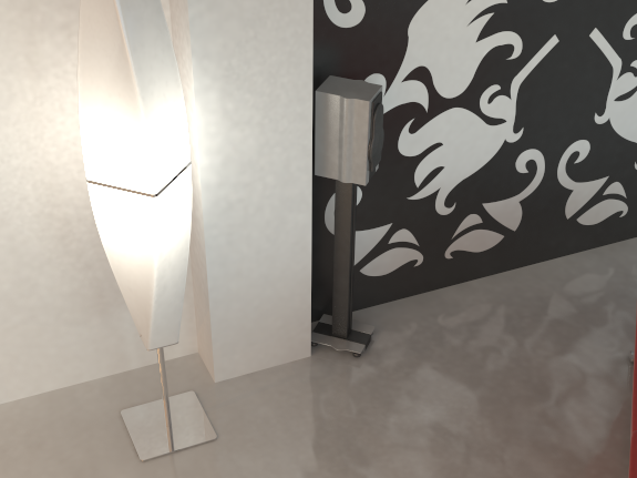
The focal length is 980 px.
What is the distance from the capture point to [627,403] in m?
3.71

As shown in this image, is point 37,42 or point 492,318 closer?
point 37,42

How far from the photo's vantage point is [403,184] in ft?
12.9

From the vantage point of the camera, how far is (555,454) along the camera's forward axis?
3.48 m

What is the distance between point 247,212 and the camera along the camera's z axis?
3453mm

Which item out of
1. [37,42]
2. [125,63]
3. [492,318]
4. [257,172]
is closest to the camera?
[125,63]

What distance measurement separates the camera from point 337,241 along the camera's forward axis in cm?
373

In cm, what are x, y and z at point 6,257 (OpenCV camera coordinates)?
(-104, 7, 340)

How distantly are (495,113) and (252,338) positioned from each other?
4.33 ft

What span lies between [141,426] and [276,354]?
59 centimetres

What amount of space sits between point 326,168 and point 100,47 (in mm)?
1031

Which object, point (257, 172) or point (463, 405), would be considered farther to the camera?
point (463, 405)

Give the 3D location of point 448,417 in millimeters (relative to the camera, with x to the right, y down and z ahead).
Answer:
(486, 671, 3639)

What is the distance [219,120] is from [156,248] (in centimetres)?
49

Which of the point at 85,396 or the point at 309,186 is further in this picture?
the point at 85,396

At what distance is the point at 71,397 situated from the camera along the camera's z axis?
3.73 metres

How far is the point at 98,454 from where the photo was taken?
11.4 ft

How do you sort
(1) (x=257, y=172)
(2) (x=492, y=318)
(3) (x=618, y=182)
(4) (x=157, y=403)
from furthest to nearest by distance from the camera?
(3) (x=618, y=182) > (2) (x=492, y=318) > (4) (x=157, y=403) > (1) (x=257, y=172)

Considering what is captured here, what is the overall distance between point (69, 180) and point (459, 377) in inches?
64.2

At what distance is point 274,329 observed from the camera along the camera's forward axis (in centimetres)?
378

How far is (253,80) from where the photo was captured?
320 cm

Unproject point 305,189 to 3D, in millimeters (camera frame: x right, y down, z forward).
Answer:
(-45, -174, 3501)

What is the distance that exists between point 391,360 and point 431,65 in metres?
1.16
